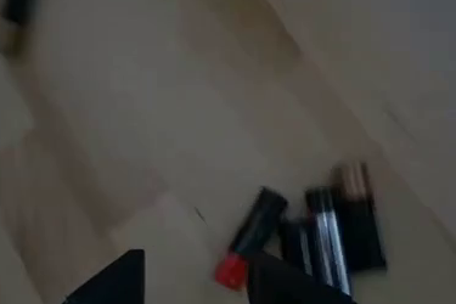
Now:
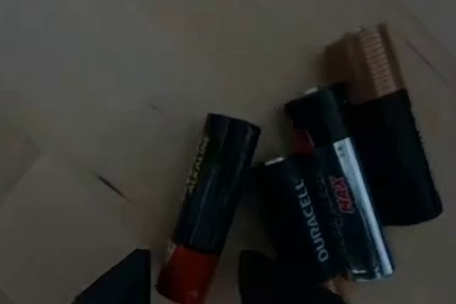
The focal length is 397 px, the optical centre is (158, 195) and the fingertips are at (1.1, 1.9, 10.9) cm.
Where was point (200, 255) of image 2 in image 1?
[242, 261]
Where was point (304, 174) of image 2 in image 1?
[307, 230]
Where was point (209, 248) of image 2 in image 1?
[247, 258]
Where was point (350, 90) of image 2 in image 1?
[342, 193]
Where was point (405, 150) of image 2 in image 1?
[365, 231]
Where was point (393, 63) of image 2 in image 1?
[366, 185]
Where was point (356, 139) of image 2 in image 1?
[340, 219]
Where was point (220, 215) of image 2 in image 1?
[257, 242]
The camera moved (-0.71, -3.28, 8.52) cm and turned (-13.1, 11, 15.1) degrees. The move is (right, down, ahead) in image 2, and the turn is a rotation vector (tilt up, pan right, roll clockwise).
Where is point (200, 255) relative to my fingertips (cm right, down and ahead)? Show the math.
Match in image 1: (242, 261)
Lens distortion: small
Corrected for the turn = (242, 261) rotated by (13.1, -11, -15.1) degrees = (167, 156)
Parallax in y = 156 − 255 = -99 px
Pixels from centre = 156 − 195 = -39 px
Depth = (focal length × move down − pixels from centre × move ahead) / parallax = (397 × (-3.28) − (-39) × 8.52) / (-99) = (-1302.16 − (-332.28)) / (-99) = -969.88 / (-99) = 9.8 cm
Right of the camera = (x − centre x) × depth / focal length = (200 − 158) × 9.8 / 397 = 1.0 cm
Down from the camera = (y − centre y) × depth / focal length = (255 − 195) × 9.8 / 397 = 1.5 cm
Offset = (right, down, depth) − fingertips = (1.0, 1.5, 9.8) − (1.1, 1.9, 10.9) = (-0.1, -0.4, -1.1) cm
Between the fingers? yes
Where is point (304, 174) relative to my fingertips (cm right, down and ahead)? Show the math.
Match in image 1: (307, 230)
Lens distortion: small
Corrected for the turn = (307, 230) rotated by (13.1, -11, -15.1) degrees = (219, 111)
Parallax in x = 219 − 304 = -85 px
Pixels from centre = 219 − 158 = 61 px
Depth = (focal length × move right − pixels from centre × move ahead) / parallax = (397 × (-0.71) − 61 × 8.52) / (-85) = (-281.87 − 519.72) / (-85) = -801.59 / (-85) = 9.4 cm
Right of the camera = (x − centre x) × depth / focal length = (304 − 158) × 9.4 / 397 = 3.5 cm
Down from the camera = (y − centre y) × depth / focal length = (174 − 195) × 9.4 / 397 = -0.5 cm
Offset = (right, down, depth) − fingertips = (3.5, -0.5, 9.4) − (1.1, 1.9, 10.9) = (2.4, -2.4, -1.5) cm
Between the fingers? no
